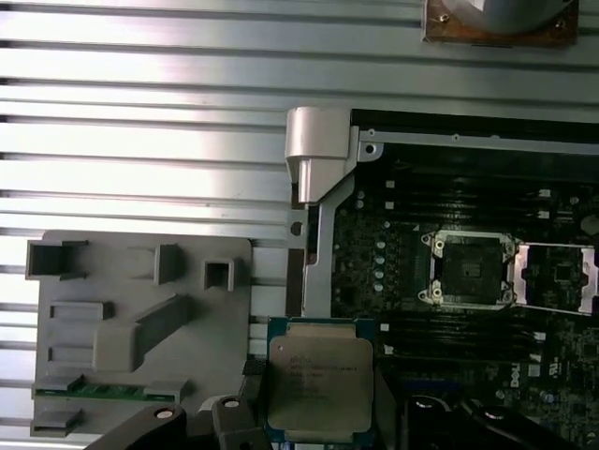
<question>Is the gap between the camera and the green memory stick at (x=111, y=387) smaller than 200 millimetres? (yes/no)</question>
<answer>No</answer>
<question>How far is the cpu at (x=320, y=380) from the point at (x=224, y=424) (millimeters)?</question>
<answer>61 millimetres</answer>
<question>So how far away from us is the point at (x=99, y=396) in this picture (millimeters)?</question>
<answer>356 millimetres</answer>
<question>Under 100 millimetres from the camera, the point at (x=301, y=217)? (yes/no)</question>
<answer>No</answer>
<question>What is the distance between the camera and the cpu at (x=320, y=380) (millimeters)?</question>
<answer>149 millimetres</answer>
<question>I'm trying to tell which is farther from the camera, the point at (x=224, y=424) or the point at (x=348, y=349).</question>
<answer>The point at (x=348, y=349)</answer>
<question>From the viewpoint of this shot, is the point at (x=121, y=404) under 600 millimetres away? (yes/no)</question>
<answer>Yes</answer>
